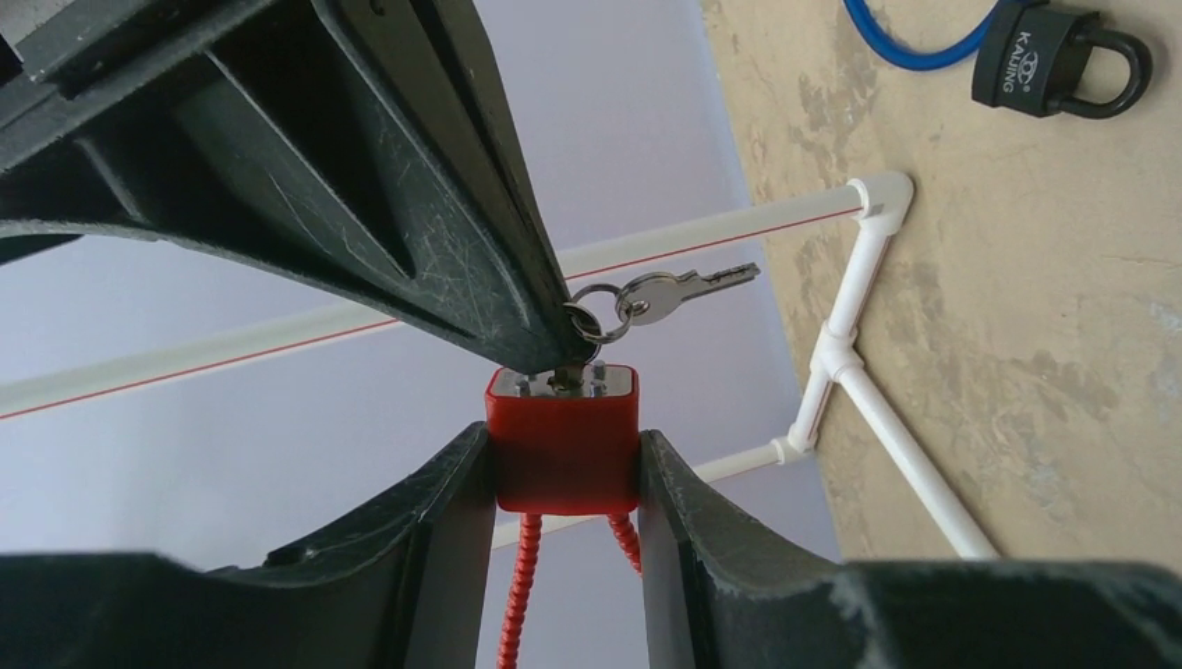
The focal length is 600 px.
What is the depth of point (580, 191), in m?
0.778
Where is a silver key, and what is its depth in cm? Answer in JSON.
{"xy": [658, 291], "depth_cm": 13.3}
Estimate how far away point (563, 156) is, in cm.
77.8
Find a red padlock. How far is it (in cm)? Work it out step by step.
Position in the image: (563, 425)
Edges: (492, 440), (638, 437)
Span in pixels = √((638 - 492)² + (440 - 437)²) = 146 px
Actual span ≈ 3.1 cm
Depth = focal length × actual span / span in pixels = 600 × 3.1 / 146 = 12.7 cm
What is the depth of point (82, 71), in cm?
9.0
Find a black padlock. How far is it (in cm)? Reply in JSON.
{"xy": [1040, 38], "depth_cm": 31.8}
